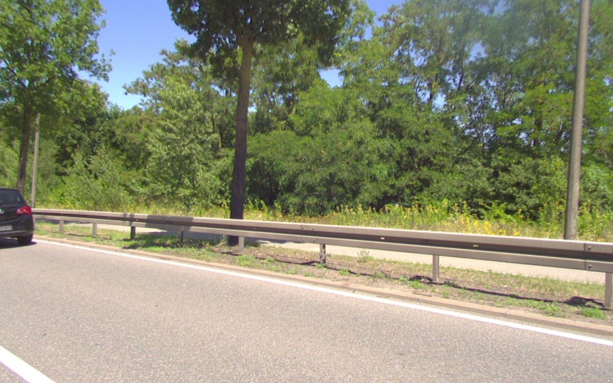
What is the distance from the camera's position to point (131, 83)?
1088 inches

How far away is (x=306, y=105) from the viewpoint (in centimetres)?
2001

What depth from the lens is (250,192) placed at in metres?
26.4

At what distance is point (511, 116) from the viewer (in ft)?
59.7

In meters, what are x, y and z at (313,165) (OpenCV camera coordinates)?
(0.28, -1.04, 18.20)

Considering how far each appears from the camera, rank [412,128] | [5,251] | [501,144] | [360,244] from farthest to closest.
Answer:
1. [412,128]
2. [501,144]
3. [5,251]
4. [360,244]

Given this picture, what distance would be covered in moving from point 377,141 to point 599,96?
8.39 meters

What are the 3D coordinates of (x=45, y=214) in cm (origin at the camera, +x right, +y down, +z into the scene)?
(-615, 53, 1037)

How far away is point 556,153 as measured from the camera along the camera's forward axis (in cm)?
1718

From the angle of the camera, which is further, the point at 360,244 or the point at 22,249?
the point at 22,249

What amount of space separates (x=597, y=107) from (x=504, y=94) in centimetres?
1215

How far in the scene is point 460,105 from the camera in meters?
19.5

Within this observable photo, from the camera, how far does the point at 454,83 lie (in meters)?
20.8

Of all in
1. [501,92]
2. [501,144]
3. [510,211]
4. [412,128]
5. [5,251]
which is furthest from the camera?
[501,92]

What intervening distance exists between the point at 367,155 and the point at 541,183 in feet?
20.9

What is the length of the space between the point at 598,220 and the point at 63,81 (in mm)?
18398

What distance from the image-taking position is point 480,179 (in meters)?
17.9

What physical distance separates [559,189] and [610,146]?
4092 mm

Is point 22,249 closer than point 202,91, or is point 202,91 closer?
point 22,249

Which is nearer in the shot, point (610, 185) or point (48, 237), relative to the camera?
point (48, 237)

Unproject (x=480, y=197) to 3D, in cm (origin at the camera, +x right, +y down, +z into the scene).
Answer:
(688, 21, 1775)

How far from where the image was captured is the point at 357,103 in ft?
72.5

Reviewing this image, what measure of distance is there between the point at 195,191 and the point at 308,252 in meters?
15.6
